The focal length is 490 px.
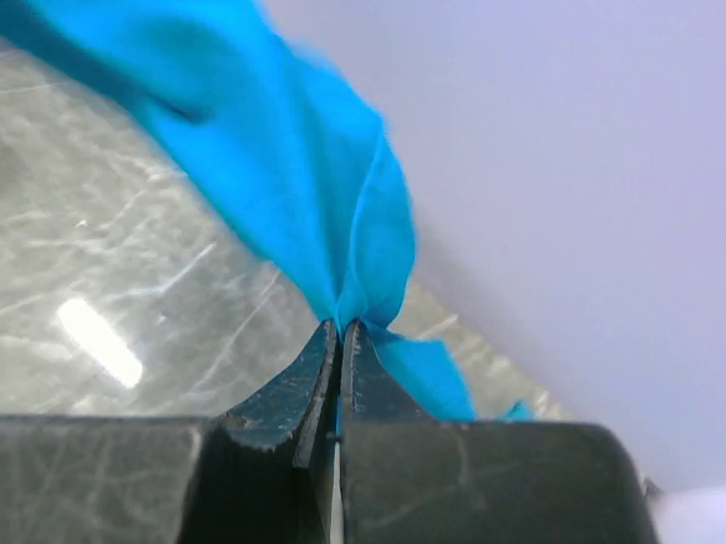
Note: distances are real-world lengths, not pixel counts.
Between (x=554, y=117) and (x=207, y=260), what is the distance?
458 millimetres

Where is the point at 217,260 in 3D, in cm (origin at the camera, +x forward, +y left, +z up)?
(66.2, 19.7, 1.5)

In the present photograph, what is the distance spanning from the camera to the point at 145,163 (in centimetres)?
71.1

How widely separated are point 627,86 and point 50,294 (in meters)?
0.647

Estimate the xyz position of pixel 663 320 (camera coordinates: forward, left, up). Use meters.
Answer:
(0.491, -0.303, -0.049)

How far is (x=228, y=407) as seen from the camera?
0.573 metres

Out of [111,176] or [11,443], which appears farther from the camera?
[111,176]

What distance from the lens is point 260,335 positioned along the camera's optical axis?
2.050 ft

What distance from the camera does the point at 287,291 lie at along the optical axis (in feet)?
2.176

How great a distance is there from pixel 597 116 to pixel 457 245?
24.4 centimetres

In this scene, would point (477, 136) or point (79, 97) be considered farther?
point (79, 97)

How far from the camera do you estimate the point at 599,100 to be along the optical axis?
0.401m

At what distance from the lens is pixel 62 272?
0.606m

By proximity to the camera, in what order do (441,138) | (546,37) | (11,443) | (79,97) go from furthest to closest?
(79,97)
(441,138)
(546,37)
(11,443)

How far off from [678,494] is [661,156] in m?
0.478

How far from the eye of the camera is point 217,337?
0.610m

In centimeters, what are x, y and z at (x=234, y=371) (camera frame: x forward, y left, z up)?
(59.5, 15.6, -12.1)

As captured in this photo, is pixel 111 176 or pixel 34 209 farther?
pixel 111 176

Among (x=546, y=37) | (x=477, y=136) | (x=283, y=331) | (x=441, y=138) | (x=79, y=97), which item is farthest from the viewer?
(x=79, y=97)

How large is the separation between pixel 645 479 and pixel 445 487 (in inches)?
30.60

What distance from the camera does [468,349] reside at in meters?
0.684

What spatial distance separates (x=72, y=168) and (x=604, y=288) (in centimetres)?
70.1

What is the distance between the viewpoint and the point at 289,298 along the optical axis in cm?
65.9
